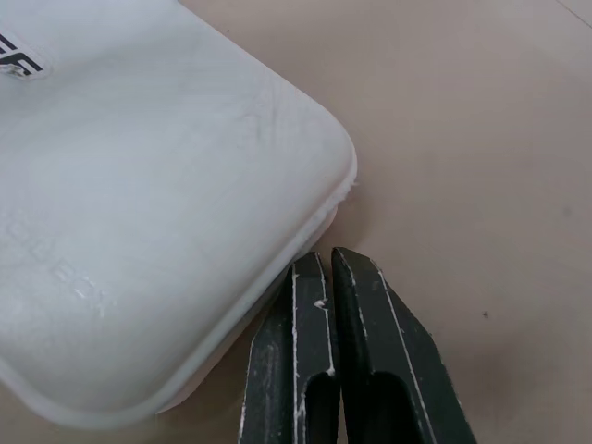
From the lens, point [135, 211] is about 0.076 m away.
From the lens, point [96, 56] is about 0.096 m away.
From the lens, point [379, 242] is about 0.102 m away.
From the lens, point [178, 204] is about 0.077 m away.
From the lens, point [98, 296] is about 0.067 m away.
